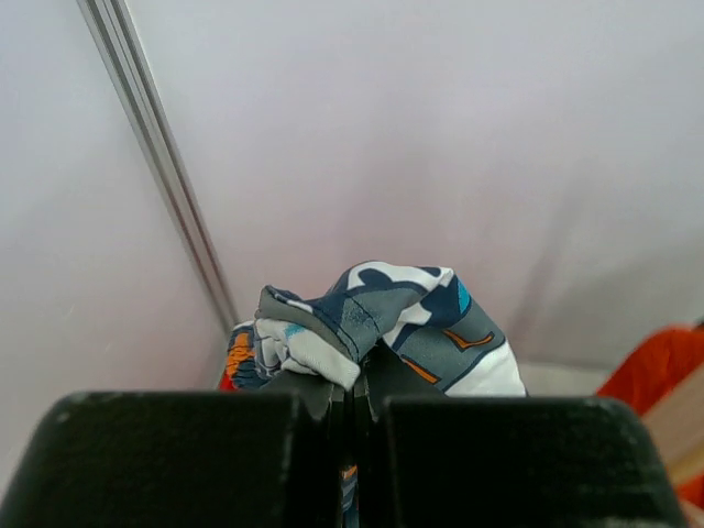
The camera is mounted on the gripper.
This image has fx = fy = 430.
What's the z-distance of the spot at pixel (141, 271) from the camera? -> 53.4 cm.
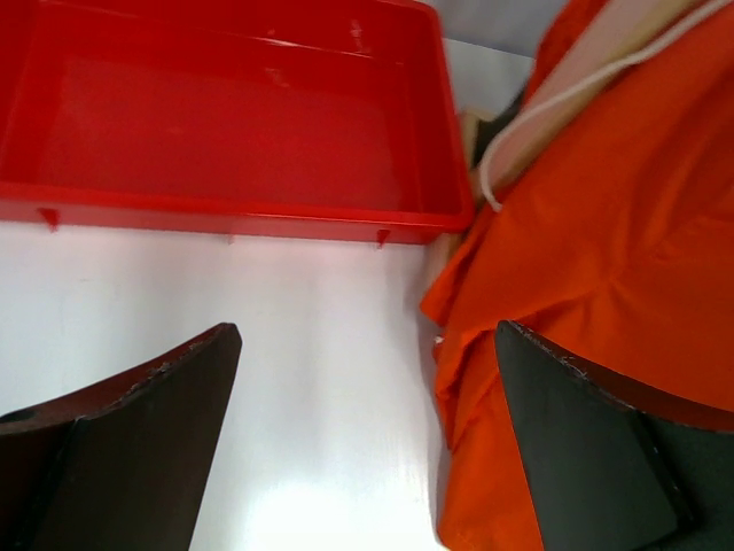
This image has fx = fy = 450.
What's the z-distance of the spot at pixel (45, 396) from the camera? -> 32.8 cm.
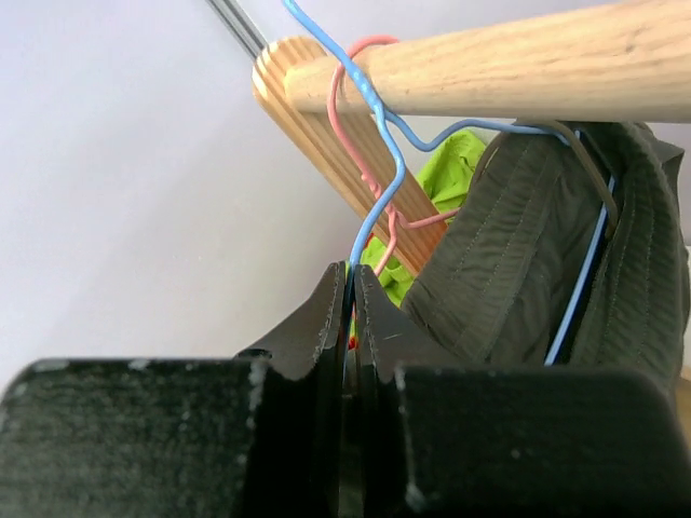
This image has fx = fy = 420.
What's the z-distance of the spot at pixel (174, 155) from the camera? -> 71.9 cm.
